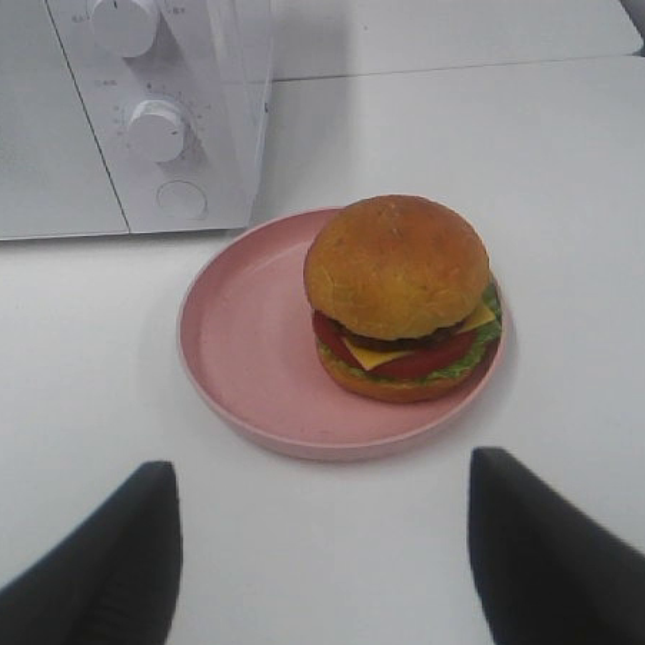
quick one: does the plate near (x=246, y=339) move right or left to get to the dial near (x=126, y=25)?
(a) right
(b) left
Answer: b
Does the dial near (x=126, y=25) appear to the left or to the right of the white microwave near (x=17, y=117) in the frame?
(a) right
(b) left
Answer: a
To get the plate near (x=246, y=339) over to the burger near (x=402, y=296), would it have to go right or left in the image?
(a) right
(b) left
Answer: a
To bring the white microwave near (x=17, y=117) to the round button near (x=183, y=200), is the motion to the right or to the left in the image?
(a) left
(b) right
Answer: b
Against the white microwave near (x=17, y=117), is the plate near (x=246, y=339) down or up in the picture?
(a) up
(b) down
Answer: b
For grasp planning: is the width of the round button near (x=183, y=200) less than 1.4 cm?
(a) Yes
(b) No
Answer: b
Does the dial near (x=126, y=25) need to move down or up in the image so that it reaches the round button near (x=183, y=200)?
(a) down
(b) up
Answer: a
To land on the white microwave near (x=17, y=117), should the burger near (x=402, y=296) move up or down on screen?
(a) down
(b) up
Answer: b
